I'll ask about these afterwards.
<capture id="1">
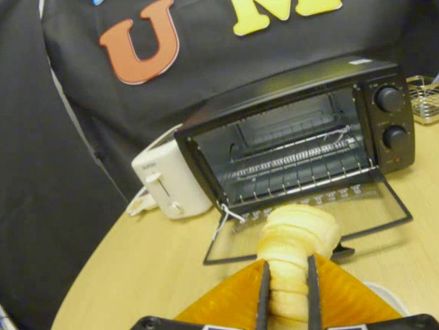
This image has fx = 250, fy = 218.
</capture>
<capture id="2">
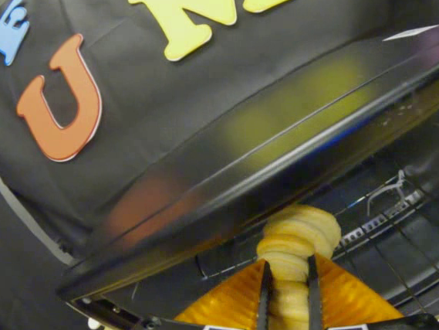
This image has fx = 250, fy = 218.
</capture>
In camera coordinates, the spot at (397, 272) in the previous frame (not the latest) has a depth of 7.1 in.
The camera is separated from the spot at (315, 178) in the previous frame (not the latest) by 14.0 in.
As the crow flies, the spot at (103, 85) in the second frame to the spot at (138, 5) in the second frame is 9.7 in.
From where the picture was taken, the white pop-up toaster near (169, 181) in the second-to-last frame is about 18.2 in away.
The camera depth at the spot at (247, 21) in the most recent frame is 17.6 in.
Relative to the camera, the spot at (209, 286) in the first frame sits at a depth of 11.6 in.
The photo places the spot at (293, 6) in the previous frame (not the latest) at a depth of 23.5 in.
